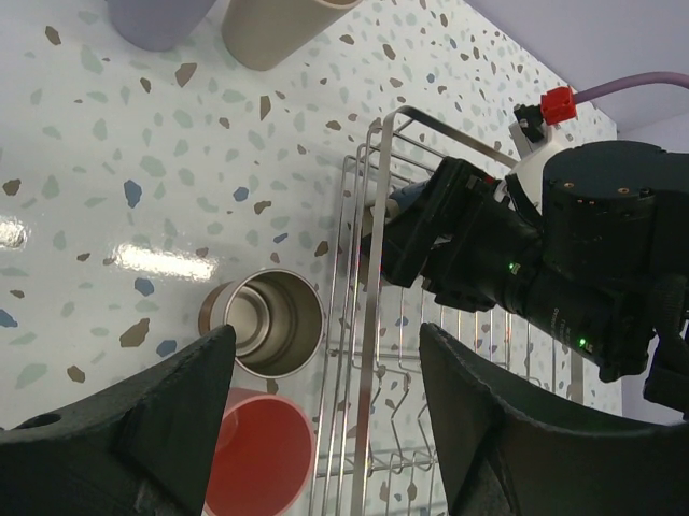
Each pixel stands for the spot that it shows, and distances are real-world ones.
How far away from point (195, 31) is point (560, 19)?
0.553 m

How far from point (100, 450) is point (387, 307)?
405 millimetres

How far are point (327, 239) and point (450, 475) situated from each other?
1.088 ft

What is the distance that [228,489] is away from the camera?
0.903 ft

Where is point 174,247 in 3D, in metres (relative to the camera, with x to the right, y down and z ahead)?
(-0.143, -0.011, 0.340)

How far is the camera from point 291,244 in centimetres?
40.2

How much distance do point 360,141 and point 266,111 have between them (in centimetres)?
11.1

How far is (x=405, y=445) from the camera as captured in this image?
459 mm

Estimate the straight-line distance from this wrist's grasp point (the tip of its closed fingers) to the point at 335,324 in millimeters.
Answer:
277

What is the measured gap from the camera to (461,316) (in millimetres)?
531

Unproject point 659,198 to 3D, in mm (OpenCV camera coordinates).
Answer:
(130, -27, 175)

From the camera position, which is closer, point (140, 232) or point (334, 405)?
point (140, 232)

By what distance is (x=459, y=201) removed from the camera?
0.961ft

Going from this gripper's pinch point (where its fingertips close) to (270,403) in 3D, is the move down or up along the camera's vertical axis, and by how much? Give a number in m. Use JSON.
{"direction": "down", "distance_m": 0.070}

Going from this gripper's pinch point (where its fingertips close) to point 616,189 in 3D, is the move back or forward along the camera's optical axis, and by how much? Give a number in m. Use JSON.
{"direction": "forward", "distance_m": 0.033}

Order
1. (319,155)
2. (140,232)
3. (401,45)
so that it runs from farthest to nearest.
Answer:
(401,45)
(319,155)
(140,232)

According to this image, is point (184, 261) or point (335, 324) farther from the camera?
point (335, 324)

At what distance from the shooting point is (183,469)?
3.89 inches

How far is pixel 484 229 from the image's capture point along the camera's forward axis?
0.945 feet

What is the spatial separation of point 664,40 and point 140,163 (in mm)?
776

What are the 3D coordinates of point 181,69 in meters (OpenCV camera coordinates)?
(-0.146, -0.165, 0.356)

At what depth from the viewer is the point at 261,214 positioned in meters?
0.386

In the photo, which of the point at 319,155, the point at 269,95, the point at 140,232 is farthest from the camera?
the point at 319,155

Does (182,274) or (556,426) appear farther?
(182,274)

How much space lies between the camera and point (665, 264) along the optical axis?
0.191 metres

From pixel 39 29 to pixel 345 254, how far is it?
0.996 ft

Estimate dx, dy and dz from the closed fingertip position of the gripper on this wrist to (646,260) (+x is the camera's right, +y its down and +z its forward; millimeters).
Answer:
(147, -25, 47)
